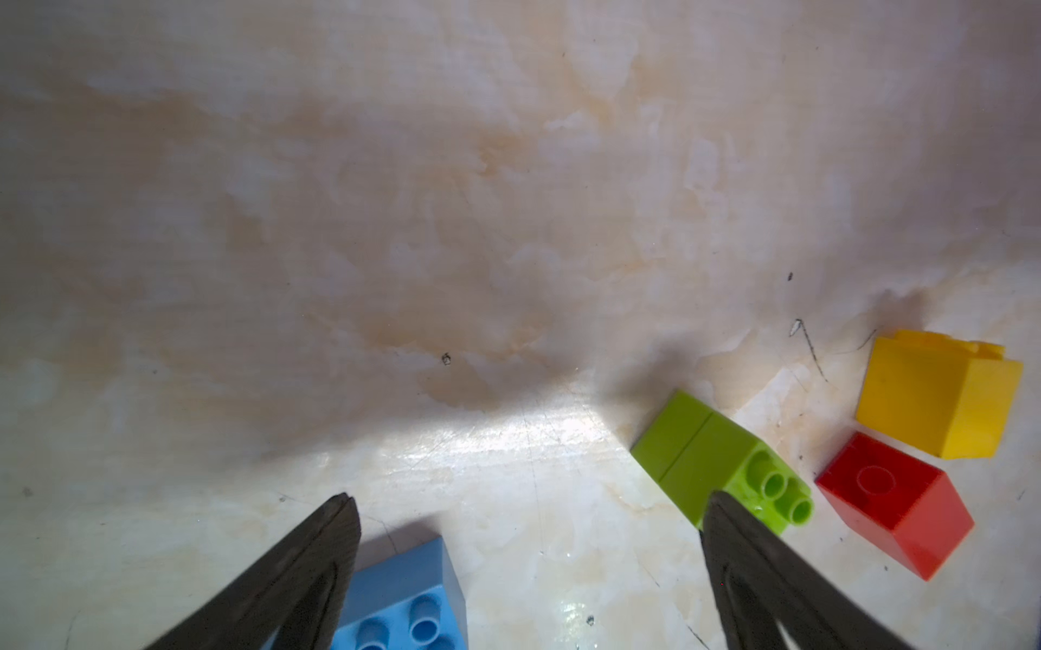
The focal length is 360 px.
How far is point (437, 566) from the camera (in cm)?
11.9
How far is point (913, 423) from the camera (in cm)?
15.1
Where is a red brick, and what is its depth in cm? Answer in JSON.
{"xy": [895, 506], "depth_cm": 14.9}
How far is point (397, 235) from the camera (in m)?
0.110
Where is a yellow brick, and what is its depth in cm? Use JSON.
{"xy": [935, 394], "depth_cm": 14.5}
